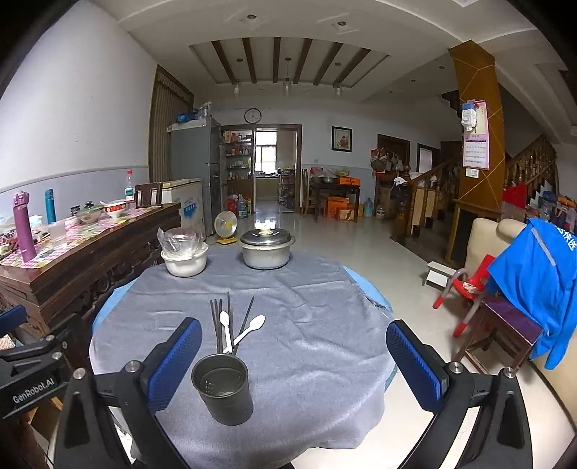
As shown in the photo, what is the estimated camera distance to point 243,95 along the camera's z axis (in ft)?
12.326

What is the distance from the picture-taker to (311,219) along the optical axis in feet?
14.172

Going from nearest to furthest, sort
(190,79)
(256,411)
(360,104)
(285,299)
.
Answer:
(256,411), (285,299), (190,79), (360,104)

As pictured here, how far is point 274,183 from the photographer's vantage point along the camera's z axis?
5087 mm

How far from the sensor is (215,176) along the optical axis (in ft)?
10.456

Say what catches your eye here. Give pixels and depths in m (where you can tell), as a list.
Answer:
- plastic bag (183, 256): 0.673 m
- grey tablecloth (306, 324): 0.516 m
- lidded metal pot (266, 247): 0.755 m
- red chair (465, 289): 1.246 m
- dark metal utensil cup (223, 390)

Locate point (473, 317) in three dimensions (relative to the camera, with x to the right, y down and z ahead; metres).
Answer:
(1.473, 0.510, 1.295)

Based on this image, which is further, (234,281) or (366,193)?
(366,193)

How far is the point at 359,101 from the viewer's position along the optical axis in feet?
12.946

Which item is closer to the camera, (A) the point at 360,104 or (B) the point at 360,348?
(B) the point at 360,348

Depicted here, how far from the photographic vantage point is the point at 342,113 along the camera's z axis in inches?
165.12

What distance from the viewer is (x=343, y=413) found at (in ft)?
0.950

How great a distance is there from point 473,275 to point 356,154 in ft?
13.351

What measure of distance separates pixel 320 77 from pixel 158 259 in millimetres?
3869

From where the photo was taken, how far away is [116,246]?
0.581 m

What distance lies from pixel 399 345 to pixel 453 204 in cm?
384.8

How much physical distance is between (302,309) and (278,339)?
130 mm

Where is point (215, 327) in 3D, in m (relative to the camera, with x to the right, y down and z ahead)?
(-0.182, 0.173, 0.489)
